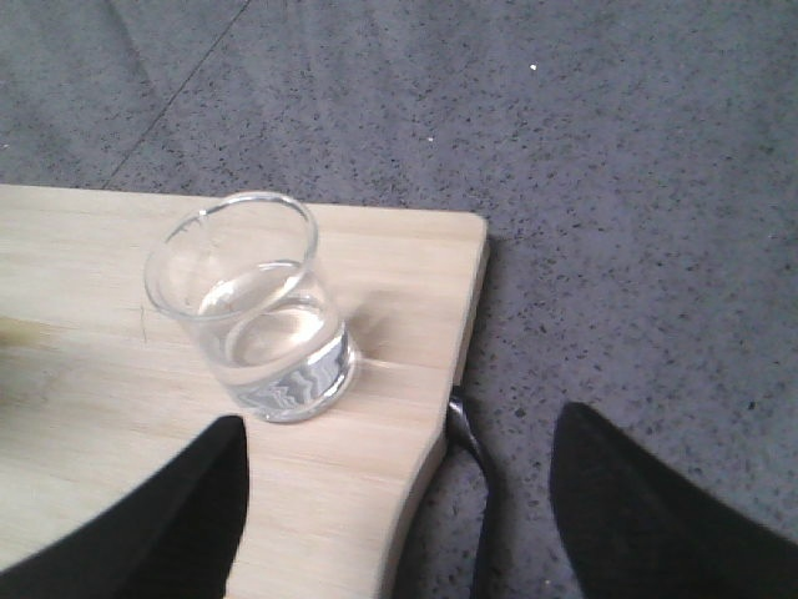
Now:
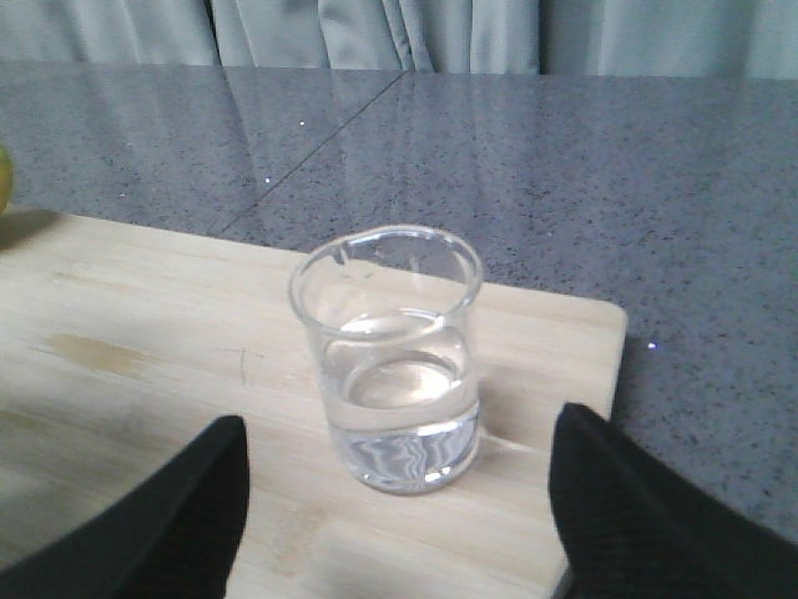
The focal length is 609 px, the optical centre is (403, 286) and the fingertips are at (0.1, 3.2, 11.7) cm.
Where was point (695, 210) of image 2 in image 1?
[565, 94]
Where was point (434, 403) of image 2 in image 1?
[310, 341]
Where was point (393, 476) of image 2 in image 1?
[284, 408]
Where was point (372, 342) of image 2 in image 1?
[237, 312]
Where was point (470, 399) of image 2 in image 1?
[335, 328]
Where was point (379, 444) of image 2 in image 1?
[265, 389]
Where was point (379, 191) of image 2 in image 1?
[266, 109]
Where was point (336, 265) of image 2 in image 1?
[187, 238]
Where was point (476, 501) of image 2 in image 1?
[353, 418]
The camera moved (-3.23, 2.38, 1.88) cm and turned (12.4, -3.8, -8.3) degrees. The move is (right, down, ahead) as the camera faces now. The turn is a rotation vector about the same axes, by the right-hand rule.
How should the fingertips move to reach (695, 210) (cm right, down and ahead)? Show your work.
Same point in image 1: (565, 94)
Lens distortion: small
Without the rotation = (565, 94) rotated by (-12.4, 3.8, 8.3) degrees = (618, 256)
Parallax in x = 618 - 695 = -77 px
Pixels from centre = 618 - 403 = 215 px
Depth = (focal length × move right - pixels from centre × move ahead) / parallax = (609 × (-3.23) - 215 × 1.88) / (-77) = (-1967.07 - 404.2) / (-77) = -2371.27 / (-77) = 30.8 cm
Right of the camera ≈ 14.6 cm
Down from the camera ≈ -3.8 cm
From the fingertips = (right, down, depth) - fingertips = (14.6, -3.8, 30.8) - (0.1, 3.2, 11.7) = (14.5, -7.0, 19.1) cm
If I closed now, would that point be between the fingertips? no
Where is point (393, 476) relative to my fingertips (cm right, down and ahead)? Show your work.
Same point in image 1: (284, 408)
Lens distortion: small
Without the rotation = (284, 408) rotated by (-12.4, 3.8, 8.3) degrees = (292, 534)
Parallax in x = 292 - 393 = -101 px
Pixels from centre = 292 - 403 = -111 px
Depth = (focal length × move right - pixels from centre × move ahead) / parallax = (609 × (-3.23) - (-111) × 1.88) / (-101) = (-1967.07 - (-208.68)) / (-101) = -1758.39 / (-101) = 17.4 cm
Right of the camera = (x - centre x) × depth / focal length = (393 - 403) × 17.4 / 609 = -0.3 cm
Down from the camera = (y - centre y) × depth / focal length = (476 - 286) × 17.4 / 609 = 5.4 cm
From the fingertips = (right, down, depth) - fingertips = (-0.3, 5.4, 17.4) - (0.1, 3.2, 11.7) = (-0.4, 2.2, 5.7) cm
If I closed now, would that point be between the fingertips? no
